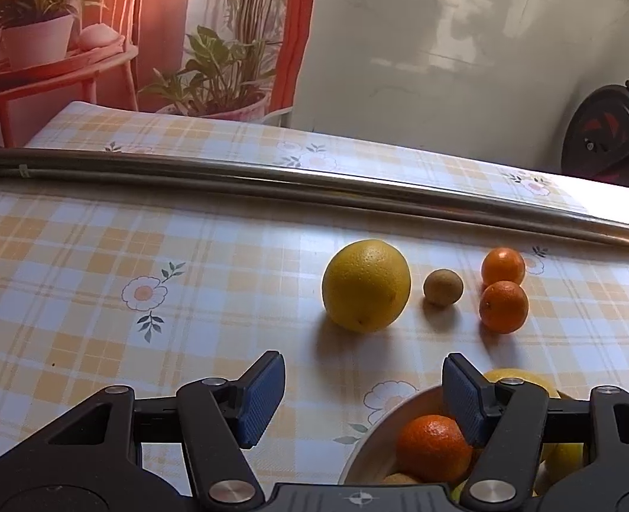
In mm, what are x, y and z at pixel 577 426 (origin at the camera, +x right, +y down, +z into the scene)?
(59, 40, 83)

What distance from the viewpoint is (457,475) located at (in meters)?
0.185

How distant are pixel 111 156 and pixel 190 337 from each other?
191 mm

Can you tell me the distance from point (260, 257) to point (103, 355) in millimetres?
136

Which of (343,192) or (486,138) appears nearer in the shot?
(343,192)

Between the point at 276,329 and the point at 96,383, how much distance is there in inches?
4.67

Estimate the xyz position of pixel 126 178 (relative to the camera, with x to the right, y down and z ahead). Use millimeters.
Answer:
(-164, -66, 356)

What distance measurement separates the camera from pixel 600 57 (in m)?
1.244

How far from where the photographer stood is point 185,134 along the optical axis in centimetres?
45.3

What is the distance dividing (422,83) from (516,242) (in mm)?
1161

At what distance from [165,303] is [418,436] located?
178 mm

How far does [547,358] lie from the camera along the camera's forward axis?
288 millimetres

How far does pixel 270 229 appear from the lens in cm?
35.2

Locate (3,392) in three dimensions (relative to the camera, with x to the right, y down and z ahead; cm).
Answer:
(-18.7, 7.9, 20.6)

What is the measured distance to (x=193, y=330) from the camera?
0.268m

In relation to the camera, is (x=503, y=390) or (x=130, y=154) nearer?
(x=503, y=390)

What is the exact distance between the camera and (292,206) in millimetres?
378

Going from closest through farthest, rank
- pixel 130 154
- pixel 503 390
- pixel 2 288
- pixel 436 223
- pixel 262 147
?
pixel 503 390 → pixel 2 288 → pixel 130 154 → pixel 436 223 → pixel 262 147

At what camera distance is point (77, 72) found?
70.7 cm

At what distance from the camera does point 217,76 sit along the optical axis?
0.976 meters

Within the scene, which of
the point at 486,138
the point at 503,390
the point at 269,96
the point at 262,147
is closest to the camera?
the point at 503,390

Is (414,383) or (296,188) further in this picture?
(296,188)

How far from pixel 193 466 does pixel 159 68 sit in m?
0.960
